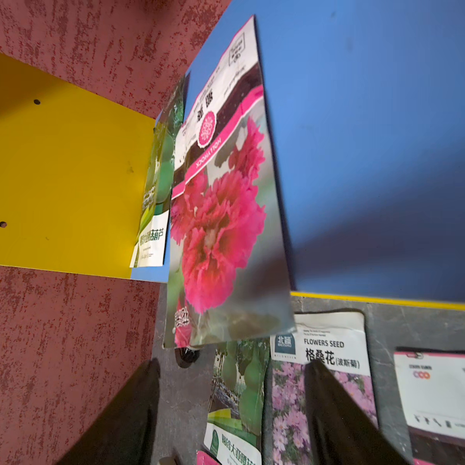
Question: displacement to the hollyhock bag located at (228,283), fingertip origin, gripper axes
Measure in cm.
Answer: 0.0 left, 1.2 up, 3.5 forward

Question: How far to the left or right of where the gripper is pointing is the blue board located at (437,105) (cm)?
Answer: 5.3 right

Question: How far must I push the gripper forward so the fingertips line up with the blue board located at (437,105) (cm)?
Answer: 1.0

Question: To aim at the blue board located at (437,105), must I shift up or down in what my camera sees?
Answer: up

